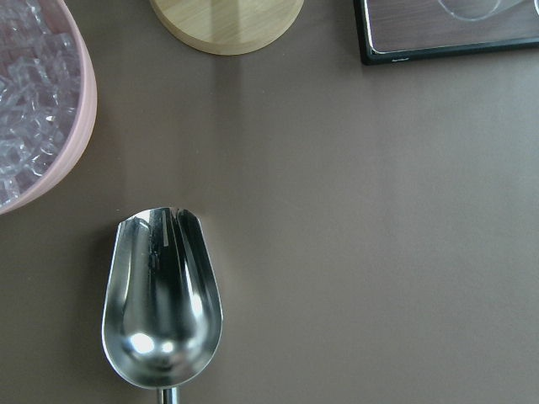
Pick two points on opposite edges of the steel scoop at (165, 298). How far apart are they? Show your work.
Actual size ≈ 14.6 cm
Opposite edges: (152, 388), (178, 210)
Apparent size = sqrt((178 - 152)^2 + (388 - 210)^2) = 180 px
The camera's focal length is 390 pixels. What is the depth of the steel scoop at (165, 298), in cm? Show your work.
Depth = focal length * actual size / apparent size = 390 * 14.6 / 180 = 31.6 cm
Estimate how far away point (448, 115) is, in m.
0.369
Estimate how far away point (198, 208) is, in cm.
35.6
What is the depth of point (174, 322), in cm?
32.8
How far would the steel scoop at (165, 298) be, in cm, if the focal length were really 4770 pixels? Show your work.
Depth = focal length * actual size / apparent size = 4770 * 14.6 / 180 = 386.9 cm
